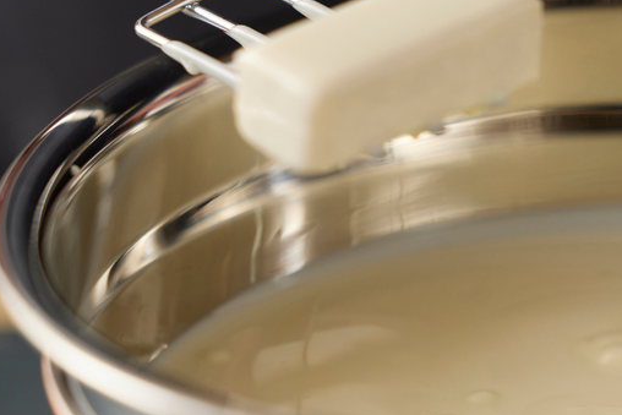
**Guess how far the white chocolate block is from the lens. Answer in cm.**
23.7 cm.

